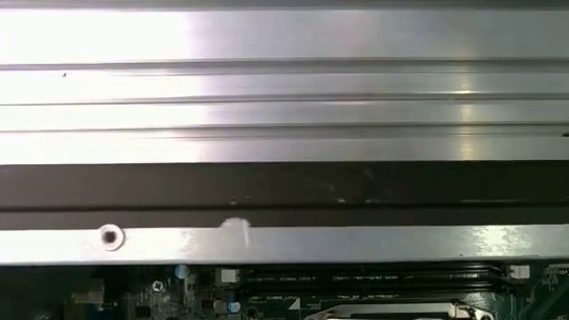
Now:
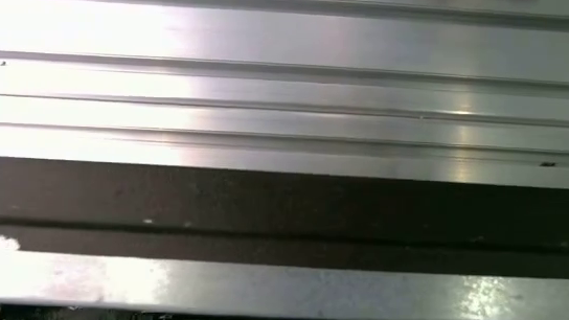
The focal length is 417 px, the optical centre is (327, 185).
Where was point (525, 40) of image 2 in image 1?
[542, 20]
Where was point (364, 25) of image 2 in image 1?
[393, 16]
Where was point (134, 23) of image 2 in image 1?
[181, 29]
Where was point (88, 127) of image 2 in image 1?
[147, 128]
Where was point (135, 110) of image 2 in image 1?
[188, 109]
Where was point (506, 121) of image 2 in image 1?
[528, 97]
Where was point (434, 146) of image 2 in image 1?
[463, 125]
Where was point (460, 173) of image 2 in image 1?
[488, 147]
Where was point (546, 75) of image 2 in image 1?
[563, 52]
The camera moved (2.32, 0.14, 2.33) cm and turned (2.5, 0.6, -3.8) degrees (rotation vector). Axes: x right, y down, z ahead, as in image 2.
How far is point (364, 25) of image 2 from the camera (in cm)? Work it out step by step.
Same point in image 1: (393, 16)
Lens distortion: small
Corrected for the turn = (393, 16) rotated by (-2.5, -0.6, 3.8) degrees = (398, 42)
Disparity in x = 398 − 364 = 34 px
Pixels from centre = 398 − 327 = 71 px
Depth = (focal length × move right − pixels from centre × move ahead) ÷ disparity = (417 × 2.32 − 71 × 2.33) ÷ 34 = (967.44 − 165.43) ÷ 34 = 802.01 ÷ 34 = 23.6 cm
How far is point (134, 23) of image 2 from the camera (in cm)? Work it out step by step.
Same point in image 1: (181, 29)
Lens distortion: small
Corrected for the turn = (181, 29) rotated by (-2.5, -0.6, 3.8) degrees = (188, 40)
Disparity in x = 188 − 134 = 54 px
Pixels from centre = 188 − 327 = -139 px
Depth = (focal length × move right − pixels from centre × move ahead) ÷ disparity = (417 × 2.32 − (-139) × 2.33) ÷ 54 = (967.44 − (-323.87)) ÷ 54 = 1291.31 ÷ 54 = 23.9 cm
